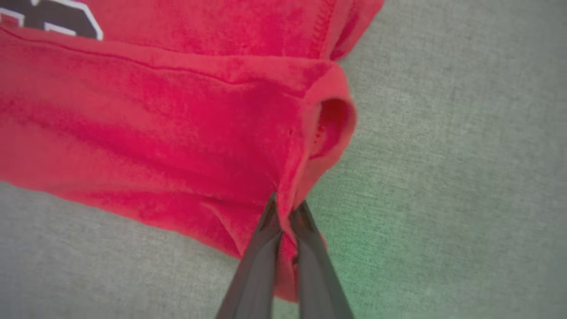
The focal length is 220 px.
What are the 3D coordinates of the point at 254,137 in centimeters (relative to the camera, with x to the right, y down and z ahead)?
(-1.3, -1.8, 9.9)

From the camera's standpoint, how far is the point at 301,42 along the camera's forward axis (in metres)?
0.099

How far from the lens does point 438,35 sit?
0.346 feet

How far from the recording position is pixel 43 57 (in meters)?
0.105

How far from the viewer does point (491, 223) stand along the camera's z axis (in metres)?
0.106

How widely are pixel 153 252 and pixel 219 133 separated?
0.233 feet

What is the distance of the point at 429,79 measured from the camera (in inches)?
4.14

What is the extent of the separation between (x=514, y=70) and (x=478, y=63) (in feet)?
0.068

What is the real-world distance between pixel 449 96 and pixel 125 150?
161 mm

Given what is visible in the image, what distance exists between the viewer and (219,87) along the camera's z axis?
9.8 cm

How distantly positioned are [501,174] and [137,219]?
0.603 ft

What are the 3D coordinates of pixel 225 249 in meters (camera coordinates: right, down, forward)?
(-0.028, 0.035, 0.106)

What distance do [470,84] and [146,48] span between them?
16.0 centimetres

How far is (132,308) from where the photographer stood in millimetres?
115

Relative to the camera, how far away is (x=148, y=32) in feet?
0.344

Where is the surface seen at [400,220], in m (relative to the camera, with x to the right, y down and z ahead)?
(0.057, 0.022, 0.106)

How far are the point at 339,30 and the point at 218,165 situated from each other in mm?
82

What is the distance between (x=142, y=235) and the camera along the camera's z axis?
0.365 ft
